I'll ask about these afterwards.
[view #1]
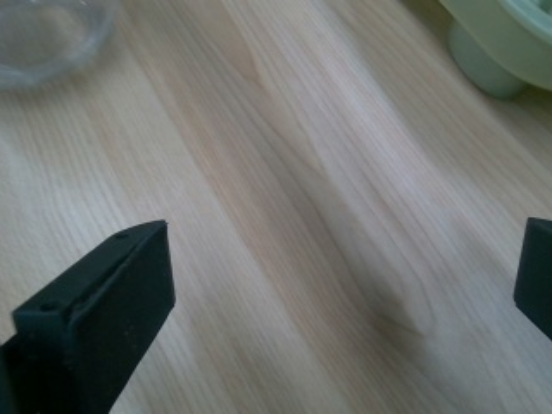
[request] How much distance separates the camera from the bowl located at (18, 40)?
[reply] 16.6 cm
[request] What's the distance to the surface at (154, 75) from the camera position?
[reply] 16.0 cm
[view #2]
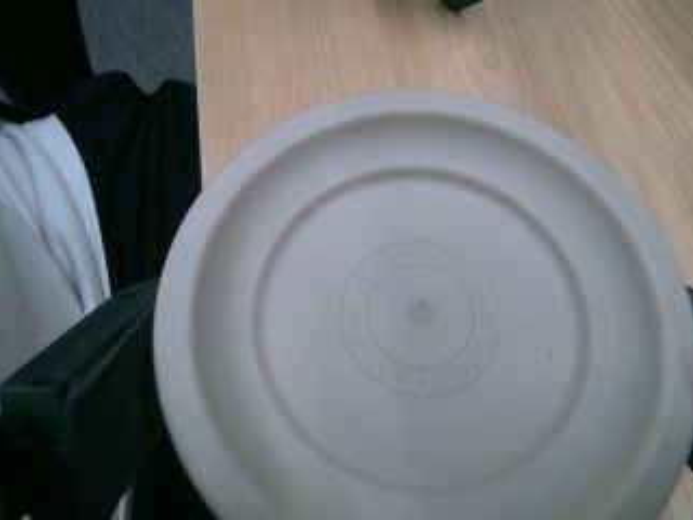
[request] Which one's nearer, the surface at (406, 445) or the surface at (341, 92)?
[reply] the surface at (406, 445)
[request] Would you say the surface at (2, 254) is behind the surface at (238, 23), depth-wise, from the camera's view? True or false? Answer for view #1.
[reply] false
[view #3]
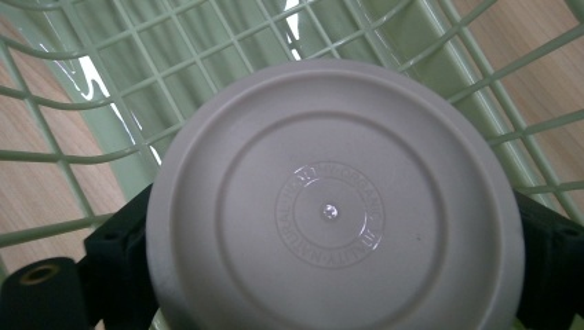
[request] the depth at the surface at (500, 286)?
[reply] 6.4 cm
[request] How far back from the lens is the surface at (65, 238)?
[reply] 18.1 cm
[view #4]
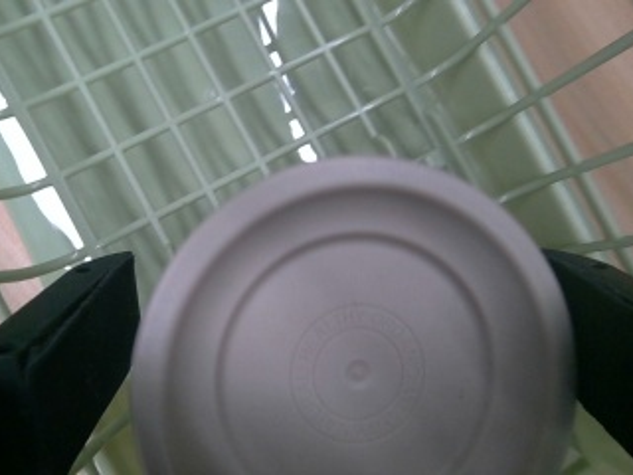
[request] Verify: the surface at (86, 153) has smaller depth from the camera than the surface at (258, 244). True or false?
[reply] false
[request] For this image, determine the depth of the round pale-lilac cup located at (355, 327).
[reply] 7.7 cm
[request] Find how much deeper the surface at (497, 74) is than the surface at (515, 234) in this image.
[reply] 9.6 cm
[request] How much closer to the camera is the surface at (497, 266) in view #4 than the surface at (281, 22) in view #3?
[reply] 11.1 cm
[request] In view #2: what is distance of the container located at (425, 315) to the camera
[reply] 7.8 cm
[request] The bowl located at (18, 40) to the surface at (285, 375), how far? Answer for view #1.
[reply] 17.3 cm
